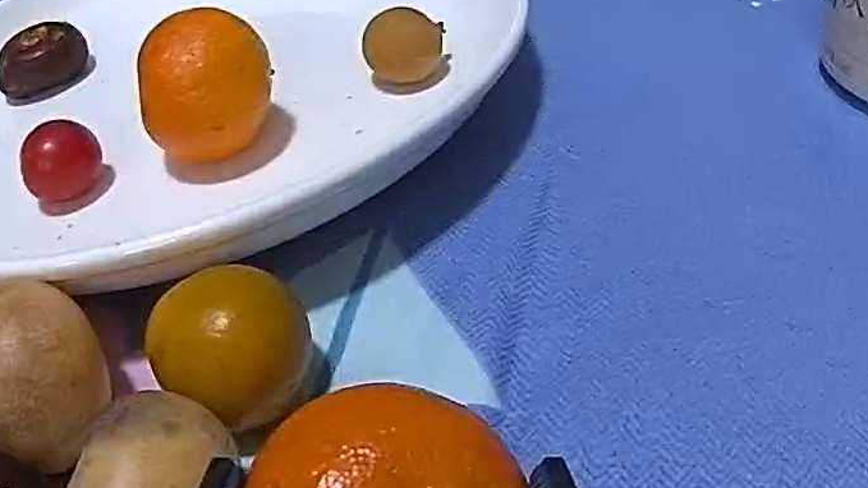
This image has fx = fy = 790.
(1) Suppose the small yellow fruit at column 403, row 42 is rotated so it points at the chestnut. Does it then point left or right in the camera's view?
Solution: left
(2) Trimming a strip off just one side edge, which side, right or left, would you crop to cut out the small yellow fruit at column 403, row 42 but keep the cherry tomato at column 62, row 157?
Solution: right
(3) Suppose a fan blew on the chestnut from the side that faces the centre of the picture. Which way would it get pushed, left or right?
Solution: left
